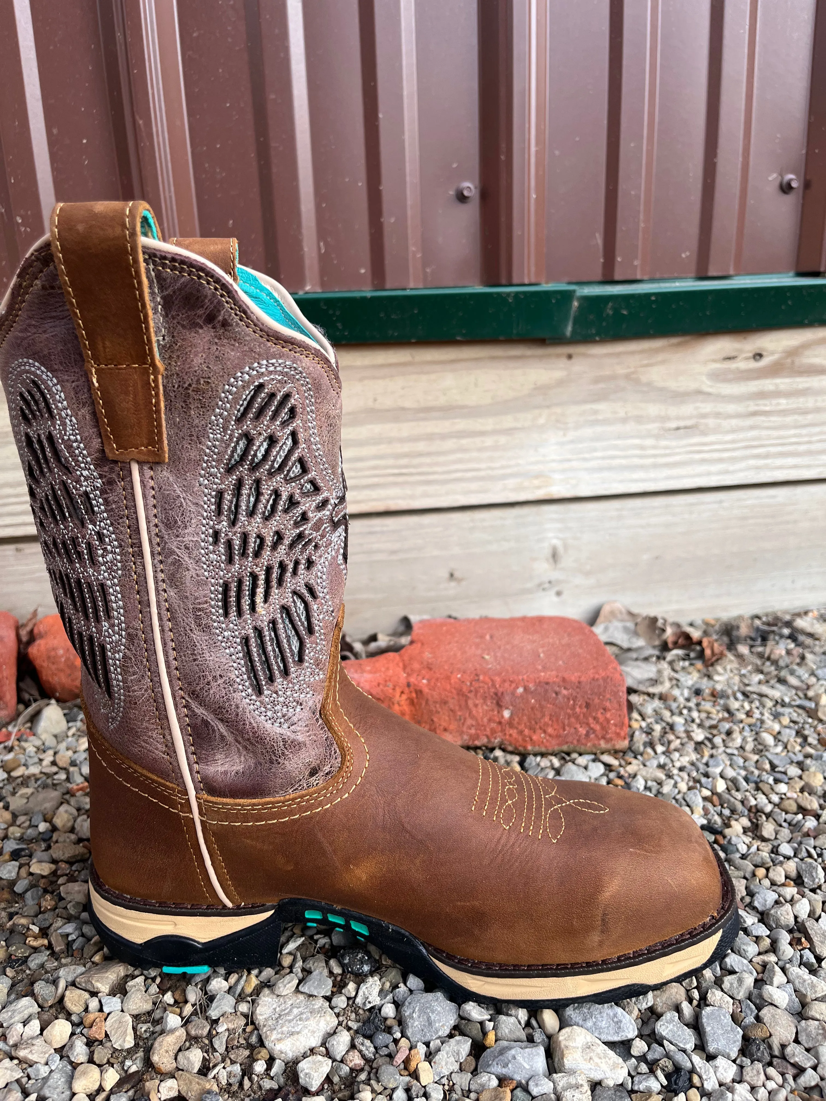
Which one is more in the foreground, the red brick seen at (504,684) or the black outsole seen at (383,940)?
The black outsole
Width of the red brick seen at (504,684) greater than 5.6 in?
No
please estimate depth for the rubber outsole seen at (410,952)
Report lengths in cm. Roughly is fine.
43 cm
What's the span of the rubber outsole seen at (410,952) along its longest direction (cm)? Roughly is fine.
27 cm
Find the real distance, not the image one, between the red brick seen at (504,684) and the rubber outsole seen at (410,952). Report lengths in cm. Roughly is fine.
22 cm
